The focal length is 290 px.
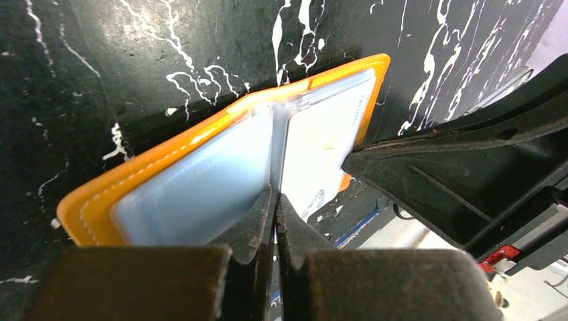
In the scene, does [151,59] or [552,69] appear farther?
[552,69]

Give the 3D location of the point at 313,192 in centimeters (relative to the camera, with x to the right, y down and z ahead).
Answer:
(2.0, 1.7, 16.9)

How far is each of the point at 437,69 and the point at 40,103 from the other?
256 millimetres

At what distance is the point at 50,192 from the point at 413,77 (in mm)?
220

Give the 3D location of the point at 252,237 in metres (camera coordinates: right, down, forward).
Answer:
(-0.008, 0.022, 0.088)

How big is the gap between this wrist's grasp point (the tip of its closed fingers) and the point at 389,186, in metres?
0.069

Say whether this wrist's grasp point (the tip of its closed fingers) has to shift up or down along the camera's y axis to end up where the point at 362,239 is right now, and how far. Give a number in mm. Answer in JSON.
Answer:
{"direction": "down", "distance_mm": 75}

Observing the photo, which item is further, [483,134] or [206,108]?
[483,134]

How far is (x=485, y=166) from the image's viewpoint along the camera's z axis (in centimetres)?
14.3

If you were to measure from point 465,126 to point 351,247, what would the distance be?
22.2 cm

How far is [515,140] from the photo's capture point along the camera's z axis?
0.126 meters

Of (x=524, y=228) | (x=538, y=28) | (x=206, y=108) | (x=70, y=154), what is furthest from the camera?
(x=538, y=28)

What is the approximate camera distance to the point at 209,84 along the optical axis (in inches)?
4.00

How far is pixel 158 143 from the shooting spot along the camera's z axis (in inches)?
3.94

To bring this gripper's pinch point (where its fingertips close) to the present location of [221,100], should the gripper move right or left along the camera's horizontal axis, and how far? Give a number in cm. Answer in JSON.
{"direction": "left", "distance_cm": 1.9}

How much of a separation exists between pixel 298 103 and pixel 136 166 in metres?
0.067

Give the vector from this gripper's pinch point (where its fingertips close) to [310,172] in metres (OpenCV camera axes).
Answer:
(0.019, -0.013, 0.005)

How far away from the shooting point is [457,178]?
151 millimetres

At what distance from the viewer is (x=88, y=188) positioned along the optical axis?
0.284 feet

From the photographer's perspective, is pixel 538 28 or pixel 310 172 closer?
pixel 310 172

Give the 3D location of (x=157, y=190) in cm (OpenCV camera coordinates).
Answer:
(-4.0, 0.9, 9.5)

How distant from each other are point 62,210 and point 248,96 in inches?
2.85

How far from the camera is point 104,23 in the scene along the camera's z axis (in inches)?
2.83

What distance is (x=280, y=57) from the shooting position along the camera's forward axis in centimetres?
11.6

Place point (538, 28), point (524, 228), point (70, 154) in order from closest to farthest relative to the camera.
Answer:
point (70, 154) < point (524, 228) < point (538, 28)

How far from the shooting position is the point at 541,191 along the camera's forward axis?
5.05 inches

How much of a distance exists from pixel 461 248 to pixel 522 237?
0.028 m
